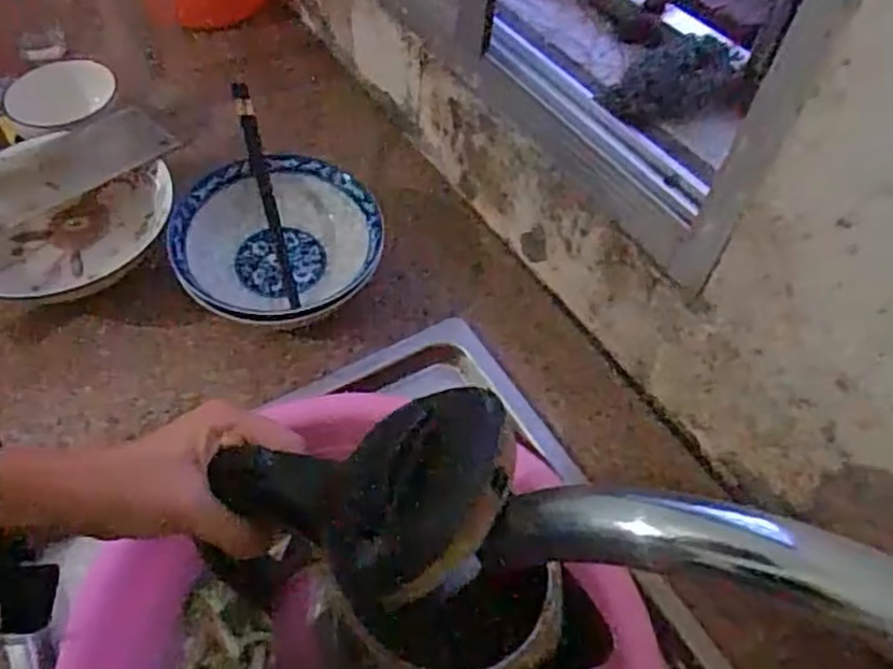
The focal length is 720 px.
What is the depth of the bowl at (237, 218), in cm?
62.9
